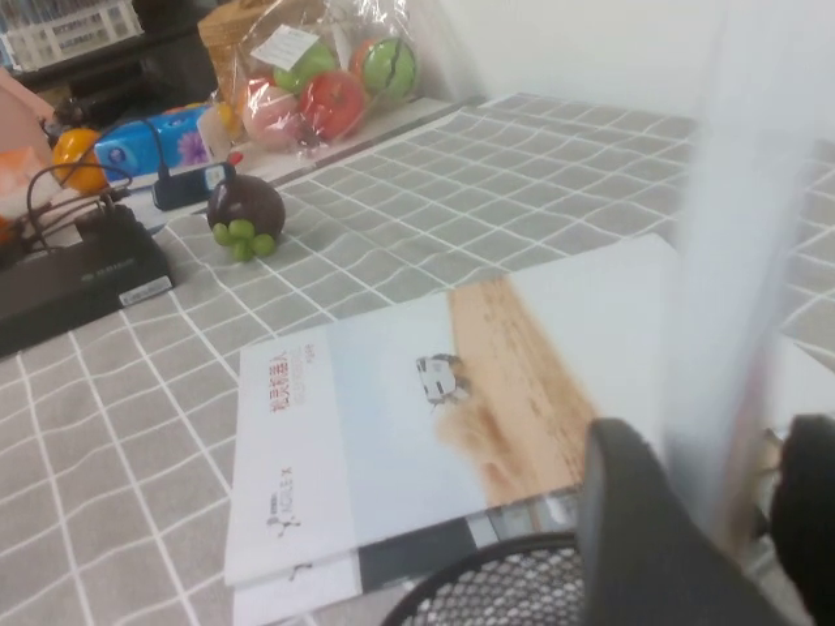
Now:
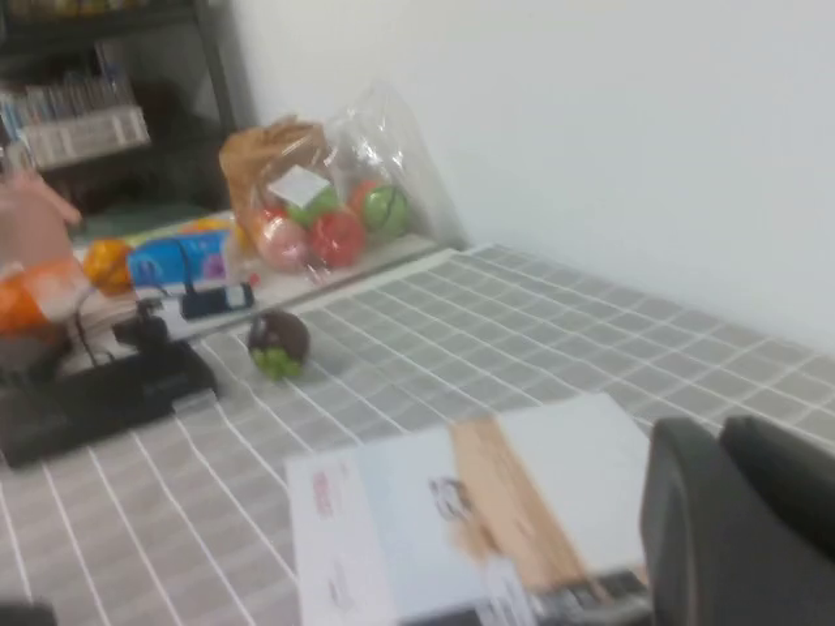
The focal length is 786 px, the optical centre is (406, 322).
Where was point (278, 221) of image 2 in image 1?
[263, 89]
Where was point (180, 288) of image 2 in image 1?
[154, 175]
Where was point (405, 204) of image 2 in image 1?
[412, 60]
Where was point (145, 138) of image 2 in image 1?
[138, 33]
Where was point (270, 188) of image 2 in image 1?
[253, 54]
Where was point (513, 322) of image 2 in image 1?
[537, 170]
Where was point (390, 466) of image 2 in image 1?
[369, 345]
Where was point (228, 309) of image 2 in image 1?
[208, 193]
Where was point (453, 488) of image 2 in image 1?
[446, 364]
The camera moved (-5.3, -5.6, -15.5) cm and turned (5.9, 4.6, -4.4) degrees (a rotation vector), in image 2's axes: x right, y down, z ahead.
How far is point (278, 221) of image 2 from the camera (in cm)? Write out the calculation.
Match in image 1: (263, 89)
Lens distortion: small
Corrected for the turn = (263, 89) rotated by (-5.9, -4.6, 4.4) degrees = (216, 159)
Parallax in x = 216 − 278 = -62 px
Pixels from centre = 216 − 406 = -190 px
Depth = (focal length × move right − pixels from centre × move ahead) / parallax = (786 × (-5.3) − (-190) × (-15.5)) / (-62) = (-4165.8 − 2945) / (-62) = -7110.8 / (-62) = 114.7 cm
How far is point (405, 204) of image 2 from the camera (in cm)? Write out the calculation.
Match in image 1: (412, 60)
Lens distortion: small
Corrected for the turn = (412, 60) rotated by (-5.9, -4.6, 4.4) degrees = (366, 146)
Parallax in y = 146 − 204 = -58 px
Pixels from centre = 146 − 322 = -176 px
Depth = (focal length × move down − pixels from centre × move ahead) / parallax = (786 × (-5.6) − (-176) × (-15.5)) / (-58) = (-4401.6 − 2728) / (-58) = -7129.6 / (-58) = 122.9 cm
